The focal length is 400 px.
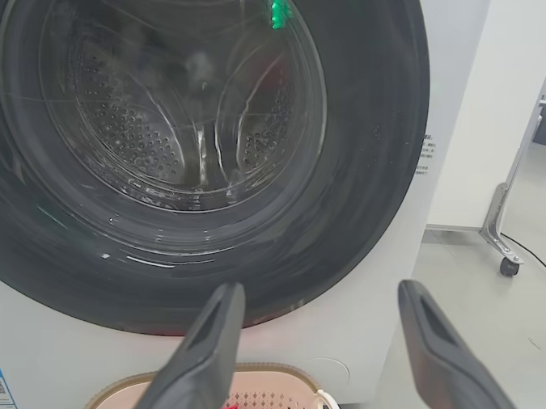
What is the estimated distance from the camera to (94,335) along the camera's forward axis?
0.471 metres

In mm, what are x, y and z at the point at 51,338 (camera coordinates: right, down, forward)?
(-249, 151, 461)

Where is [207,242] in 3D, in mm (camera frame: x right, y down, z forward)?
(-62, 37, 387)

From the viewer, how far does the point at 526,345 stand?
32.52 inches

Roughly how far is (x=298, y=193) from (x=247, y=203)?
0.052 meters

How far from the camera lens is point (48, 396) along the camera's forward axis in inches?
19.12

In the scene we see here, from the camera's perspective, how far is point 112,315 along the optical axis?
0.386 meters

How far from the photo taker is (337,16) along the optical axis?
0.295 metres

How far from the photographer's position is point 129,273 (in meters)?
0.379

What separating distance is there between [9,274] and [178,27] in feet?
0.838

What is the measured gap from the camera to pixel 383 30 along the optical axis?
11.30 inches

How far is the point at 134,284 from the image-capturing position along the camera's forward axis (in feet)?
1.249

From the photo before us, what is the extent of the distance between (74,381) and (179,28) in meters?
0.413

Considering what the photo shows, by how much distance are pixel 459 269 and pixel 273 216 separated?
873 mm

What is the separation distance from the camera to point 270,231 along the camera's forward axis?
0.379m

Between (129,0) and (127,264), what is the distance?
0.226 metres

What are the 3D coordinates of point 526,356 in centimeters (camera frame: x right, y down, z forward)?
(55.1, 33.1, 79.3)

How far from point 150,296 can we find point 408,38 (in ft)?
1.037
